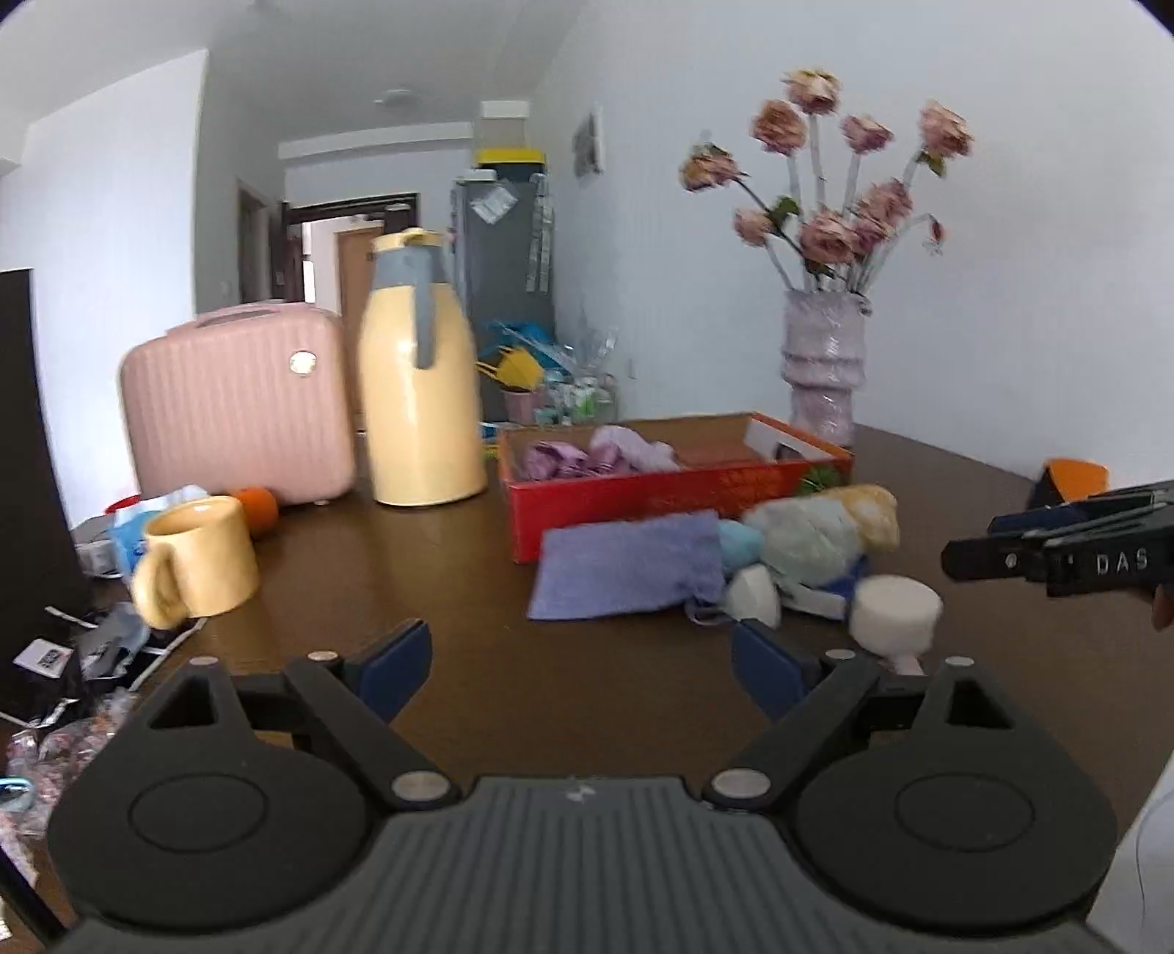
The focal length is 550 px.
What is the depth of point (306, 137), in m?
3.33
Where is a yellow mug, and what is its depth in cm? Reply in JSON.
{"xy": [198, 567], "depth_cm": 34.8}
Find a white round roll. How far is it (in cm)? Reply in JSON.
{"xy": [894, 611], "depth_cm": 29.2}
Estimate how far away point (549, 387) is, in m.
2.41
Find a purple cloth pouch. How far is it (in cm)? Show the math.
Location: (624, 563)
Edge pixels: (536, 577), (723, 556)
Apparent size = √((723 - 536)² + (577 - 556)²) = 188 px
Real size ≈ 13.2 cm
Depth = focal length · real size / apparent size = 550 · 13.2 / 188 = 38.6 cm
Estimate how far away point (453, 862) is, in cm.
4.5
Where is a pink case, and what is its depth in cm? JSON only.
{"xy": [235, 404], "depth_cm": 52.4}
